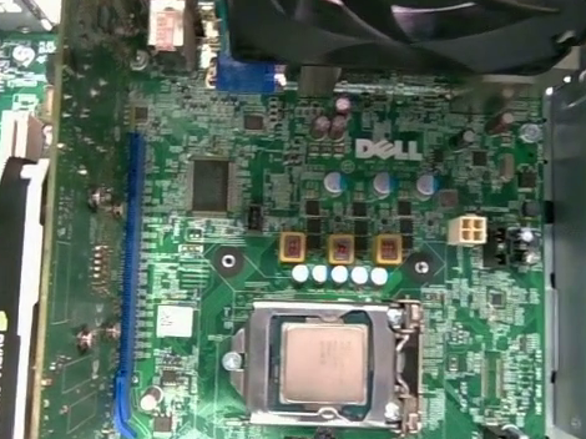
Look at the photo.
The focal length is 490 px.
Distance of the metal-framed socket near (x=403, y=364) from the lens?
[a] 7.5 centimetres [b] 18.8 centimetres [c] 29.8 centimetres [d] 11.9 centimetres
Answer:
b
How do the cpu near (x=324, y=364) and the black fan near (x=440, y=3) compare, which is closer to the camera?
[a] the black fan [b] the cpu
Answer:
a
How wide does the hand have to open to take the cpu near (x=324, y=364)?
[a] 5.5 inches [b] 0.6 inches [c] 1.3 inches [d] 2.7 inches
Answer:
c
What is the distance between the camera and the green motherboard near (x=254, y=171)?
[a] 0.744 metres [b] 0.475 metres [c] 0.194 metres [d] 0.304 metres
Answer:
c
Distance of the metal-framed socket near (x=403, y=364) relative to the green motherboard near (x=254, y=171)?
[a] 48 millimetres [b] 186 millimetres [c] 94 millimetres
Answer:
c
